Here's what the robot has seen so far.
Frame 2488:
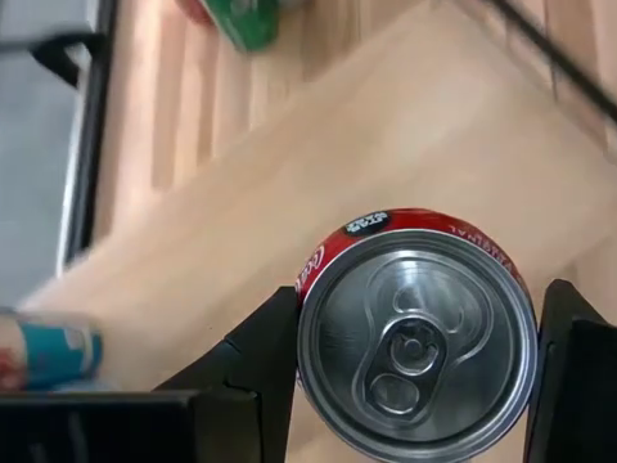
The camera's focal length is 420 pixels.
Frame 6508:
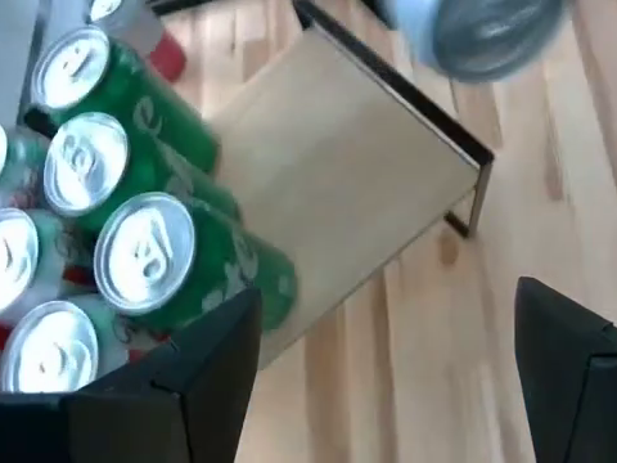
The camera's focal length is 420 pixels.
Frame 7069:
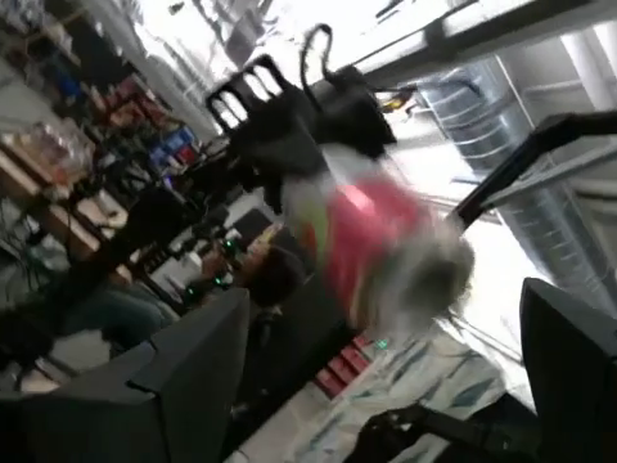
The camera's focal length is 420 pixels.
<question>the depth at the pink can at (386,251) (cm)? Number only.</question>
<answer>17</answer>
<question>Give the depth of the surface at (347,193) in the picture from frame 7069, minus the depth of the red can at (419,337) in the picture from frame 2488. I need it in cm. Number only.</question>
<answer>11</answer>
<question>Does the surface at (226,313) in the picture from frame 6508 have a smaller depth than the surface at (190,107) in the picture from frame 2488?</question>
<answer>yes</answer>
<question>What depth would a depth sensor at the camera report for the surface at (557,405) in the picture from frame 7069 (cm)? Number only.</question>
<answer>8</answer>
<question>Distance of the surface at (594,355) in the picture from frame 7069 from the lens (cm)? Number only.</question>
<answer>7</answer>
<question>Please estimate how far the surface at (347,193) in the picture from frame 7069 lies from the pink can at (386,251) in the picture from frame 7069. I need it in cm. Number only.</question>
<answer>4</answer>
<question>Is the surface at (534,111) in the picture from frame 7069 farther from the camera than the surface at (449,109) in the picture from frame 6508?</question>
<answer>yes</answer>
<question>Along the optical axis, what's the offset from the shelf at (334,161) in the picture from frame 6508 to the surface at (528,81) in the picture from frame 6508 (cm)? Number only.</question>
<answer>12</answer>
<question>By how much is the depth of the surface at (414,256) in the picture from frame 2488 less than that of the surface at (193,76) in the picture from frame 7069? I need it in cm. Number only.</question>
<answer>497</answer>
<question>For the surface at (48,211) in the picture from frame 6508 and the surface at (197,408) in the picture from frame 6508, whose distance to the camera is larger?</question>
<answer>surface at (48,211) in the picture from frame 6508</answer>
